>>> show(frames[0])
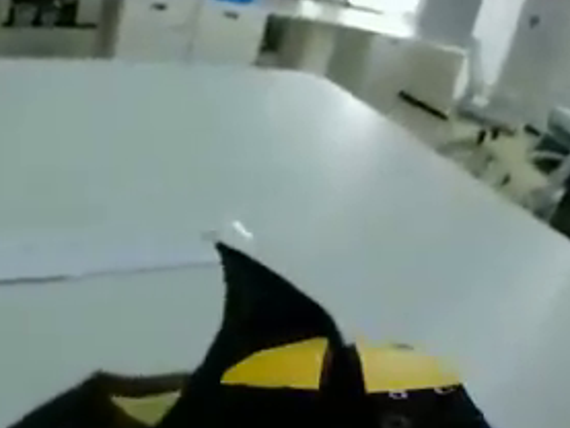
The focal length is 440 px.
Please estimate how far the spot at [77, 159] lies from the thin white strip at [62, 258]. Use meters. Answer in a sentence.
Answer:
They're about 0.167 meters apart.
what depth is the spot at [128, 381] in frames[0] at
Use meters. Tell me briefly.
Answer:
Approximately 0.249 meters.
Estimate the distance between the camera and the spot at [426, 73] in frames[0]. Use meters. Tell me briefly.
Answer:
Roughly 2.989 meters.
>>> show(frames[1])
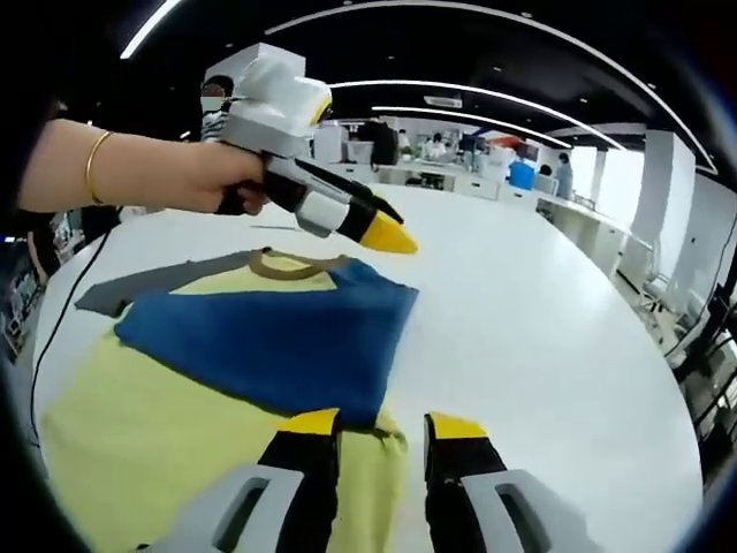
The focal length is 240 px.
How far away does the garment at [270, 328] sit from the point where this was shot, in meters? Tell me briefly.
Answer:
Depth: 0.190 meters.
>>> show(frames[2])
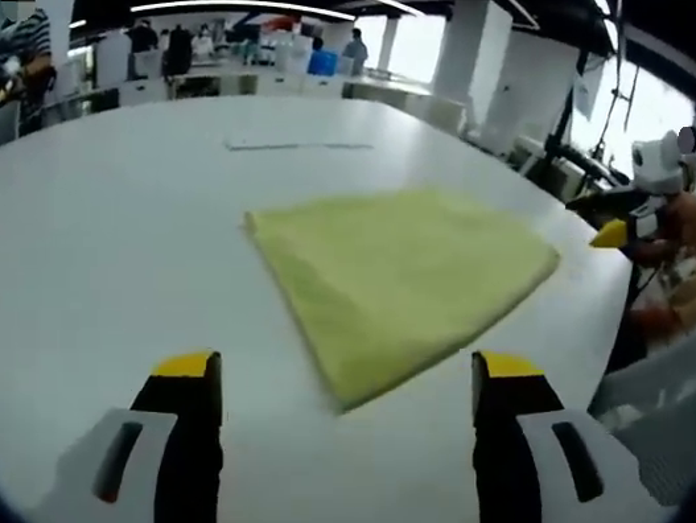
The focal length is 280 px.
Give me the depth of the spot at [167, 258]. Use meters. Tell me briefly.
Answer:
Estimated at 0.219 meters.
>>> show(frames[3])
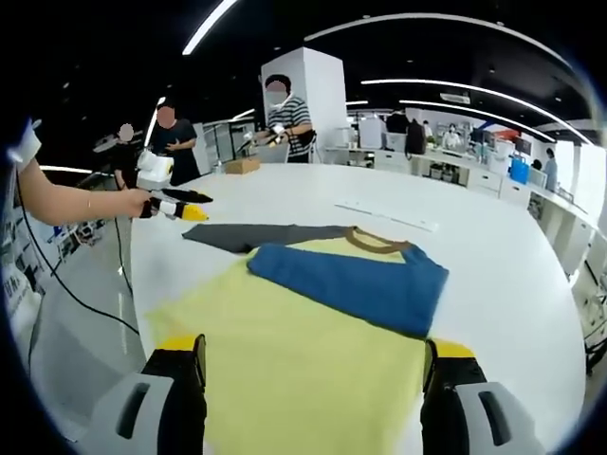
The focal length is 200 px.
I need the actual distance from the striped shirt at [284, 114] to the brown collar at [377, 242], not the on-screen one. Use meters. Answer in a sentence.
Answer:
It's about 1.598 meters.
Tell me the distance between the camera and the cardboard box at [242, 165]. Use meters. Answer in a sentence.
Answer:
The cardboard box at [242, 165] sits about 1.254 meters away.
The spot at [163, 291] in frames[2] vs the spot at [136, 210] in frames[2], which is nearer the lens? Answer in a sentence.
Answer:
The spot at [163, 291] in frames[2] sits closer.
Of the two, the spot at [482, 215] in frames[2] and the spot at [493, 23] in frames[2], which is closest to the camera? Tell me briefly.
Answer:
Should be the spot at [482, 215] in frames[2].
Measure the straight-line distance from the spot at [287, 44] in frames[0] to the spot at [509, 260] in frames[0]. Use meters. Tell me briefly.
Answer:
~2.701 meters
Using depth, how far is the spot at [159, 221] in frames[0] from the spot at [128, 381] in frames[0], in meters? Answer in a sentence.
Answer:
It's about 0.179 meters.
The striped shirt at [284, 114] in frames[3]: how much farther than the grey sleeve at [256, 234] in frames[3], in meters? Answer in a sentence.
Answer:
I'd say 1.002 meters.
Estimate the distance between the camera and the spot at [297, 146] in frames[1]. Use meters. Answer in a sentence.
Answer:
I'd estimate 0.140 meters.
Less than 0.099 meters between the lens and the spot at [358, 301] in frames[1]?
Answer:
No.
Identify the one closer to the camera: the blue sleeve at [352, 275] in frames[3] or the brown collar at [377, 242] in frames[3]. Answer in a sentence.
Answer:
The blue sleeve is nearer.
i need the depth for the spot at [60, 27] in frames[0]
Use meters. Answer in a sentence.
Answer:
It's about 3.580 meters away.
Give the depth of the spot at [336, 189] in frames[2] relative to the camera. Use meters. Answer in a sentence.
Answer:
The depth is 0.367 meters.
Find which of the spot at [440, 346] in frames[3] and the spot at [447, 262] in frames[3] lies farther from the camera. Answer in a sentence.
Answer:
My answer is the spot at [447, 262] in frames[3].
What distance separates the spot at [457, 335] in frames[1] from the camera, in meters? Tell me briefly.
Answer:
Around 0.201 meters.
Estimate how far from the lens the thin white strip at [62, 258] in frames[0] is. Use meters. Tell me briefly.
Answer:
Looks like 0.322 meters.
